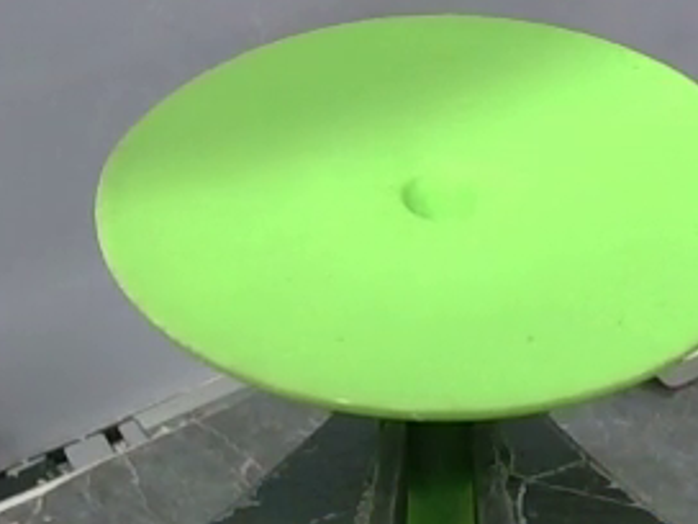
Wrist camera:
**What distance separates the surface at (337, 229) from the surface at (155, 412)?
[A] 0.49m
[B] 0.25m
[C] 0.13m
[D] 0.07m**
[A]

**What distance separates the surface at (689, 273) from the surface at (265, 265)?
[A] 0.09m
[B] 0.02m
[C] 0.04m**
[C]

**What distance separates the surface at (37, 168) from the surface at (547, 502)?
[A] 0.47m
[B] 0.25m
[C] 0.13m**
[A]

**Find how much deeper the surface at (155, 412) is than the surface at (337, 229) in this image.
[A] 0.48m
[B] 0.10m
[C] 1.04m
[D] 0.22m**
[A]

